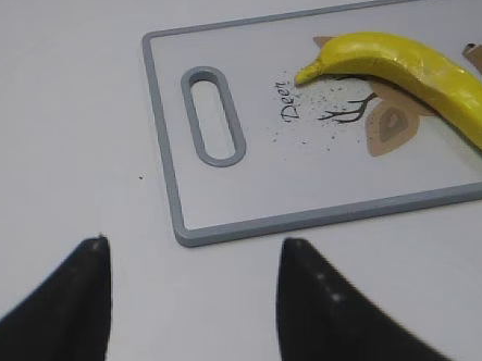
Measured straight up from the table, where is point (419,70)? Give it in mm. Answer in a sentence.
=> Point (419,70) is 33 mm above the table.
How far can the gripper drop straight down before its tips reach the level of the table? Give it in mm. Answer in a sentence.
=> The tool tip's height over the table is 227 mm.
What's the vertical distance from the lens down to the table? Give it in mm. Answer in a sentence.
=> The lens's height over the table is 342 mm.
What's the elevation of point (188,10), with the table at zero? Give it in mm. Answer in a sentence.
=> Point (188,10) is 0 mm above the table.
